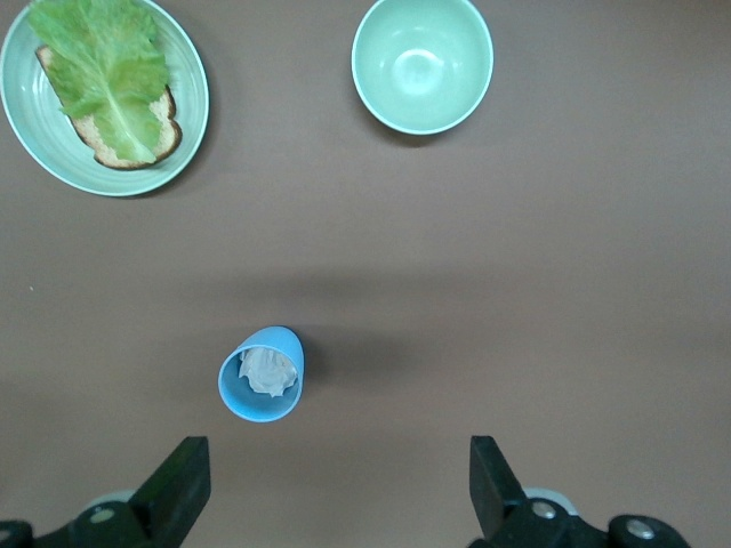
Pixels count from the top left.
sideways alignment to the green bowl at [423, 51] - right 6.5 cm
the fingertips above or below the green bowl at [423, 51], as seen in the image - below
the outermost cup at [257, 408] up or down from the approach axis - down
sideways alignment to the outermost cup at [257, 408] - left 10.4 cm
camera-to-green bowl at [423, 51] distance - 45.2 cm
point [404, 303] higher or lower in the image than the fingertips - higher
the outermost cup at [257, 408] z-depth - 45.0 cm
